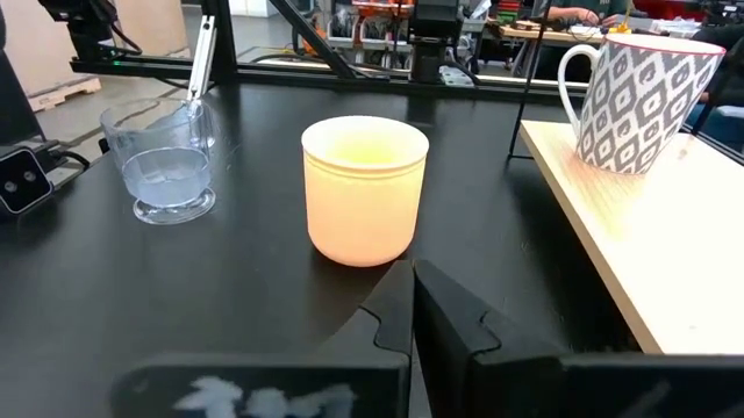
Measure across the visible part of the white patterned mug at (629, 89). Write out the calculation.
Physical size ≈ 8.2 cm
Endpoints: (593, 66), (682, 124)
Size in pixels = √((682 − 593)² + (124 − 66)²) = 106 px
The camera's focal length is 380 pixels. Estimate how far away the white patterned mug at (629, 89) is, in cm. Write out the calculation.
Depth = focal length × physical size ÷ size in pixels = 380 × 8.2 ÷ 106 = 29.4 cm
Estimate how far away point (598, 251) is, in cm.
24.0
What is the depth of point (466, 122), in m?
0.55
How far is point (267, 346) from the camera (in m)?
0.22
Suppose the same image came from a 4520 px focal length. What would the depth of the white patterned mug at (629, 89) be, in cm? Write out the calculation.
Depth = focal length × physical size ÷ size in pixels = 4520 × 8.2 ÷ 106 = 349.7 cm
